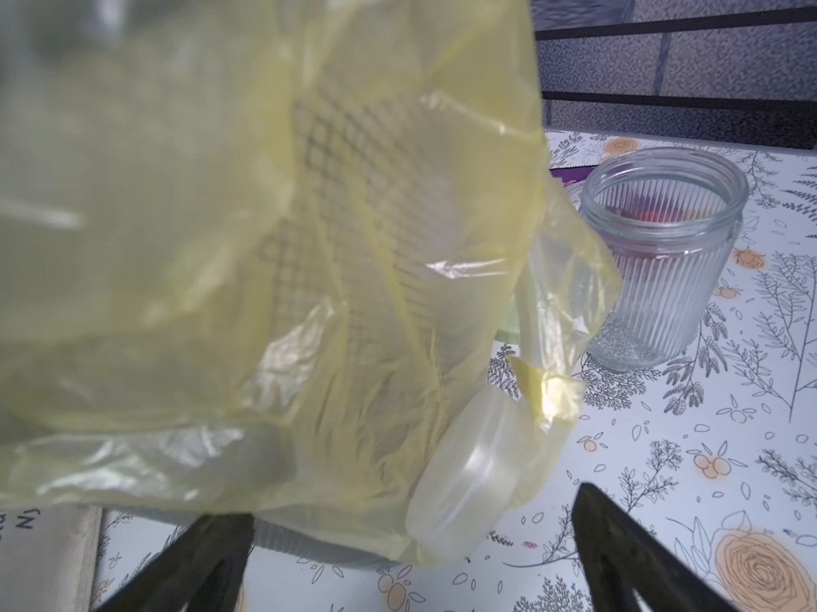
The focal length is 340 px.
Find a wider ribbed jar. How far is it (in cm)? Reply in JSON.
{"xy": [663, 198], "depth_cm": 21.2}
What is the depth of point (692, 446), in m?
0.223
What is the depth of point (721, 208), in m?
0.184
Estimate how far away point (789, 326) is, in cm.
25.4
